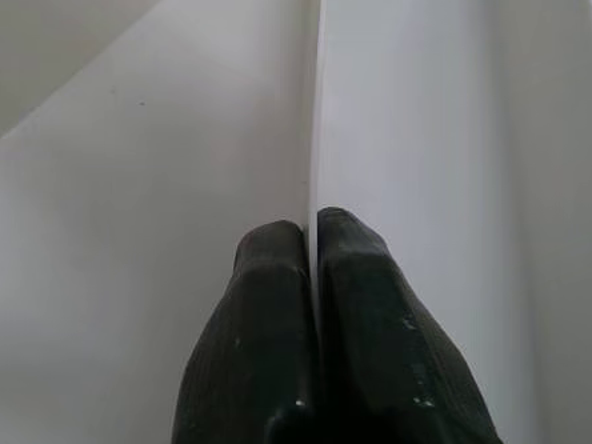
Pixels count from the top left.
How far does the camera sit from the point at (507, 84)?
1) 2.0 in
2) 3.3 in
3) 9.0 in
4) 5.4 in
4
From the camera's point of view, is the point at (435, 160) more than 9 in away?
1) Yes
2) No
2
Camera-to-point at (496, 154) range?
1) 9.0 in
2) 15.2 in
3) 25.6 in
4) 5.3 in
4
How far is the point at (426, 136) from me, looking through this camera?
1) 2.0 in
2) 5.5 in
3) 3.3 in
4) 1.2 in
2
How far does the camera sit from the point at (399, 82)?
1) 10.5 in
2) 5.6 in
2
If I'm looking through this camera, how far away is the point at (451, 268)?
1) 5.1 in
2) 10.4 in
1
